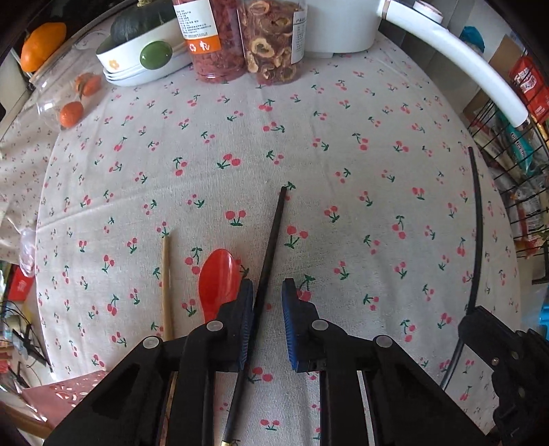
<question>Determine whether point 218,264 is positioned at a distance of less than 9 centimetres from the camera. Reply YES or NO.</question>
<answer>NO</answer>
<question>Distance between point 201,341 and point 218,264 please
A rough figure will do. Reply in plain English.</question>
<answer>Measured in 3D, the distance from point 201,341 to point 218,264 is 6 centimetres.</answer>
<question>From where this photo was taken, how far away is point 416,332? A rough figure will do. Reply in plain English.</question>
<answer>The distance between the lens and point 416,332 is 11 centimetres.</answer>
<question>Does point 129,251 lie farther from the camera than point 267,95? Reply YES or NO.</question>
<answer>NO</answer>
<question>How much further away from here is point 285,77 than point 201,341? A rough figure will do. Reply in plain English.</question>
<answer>Along the depth axis, point 285,77 lies beyond point 201,341 by 10 centimetres.</answer>
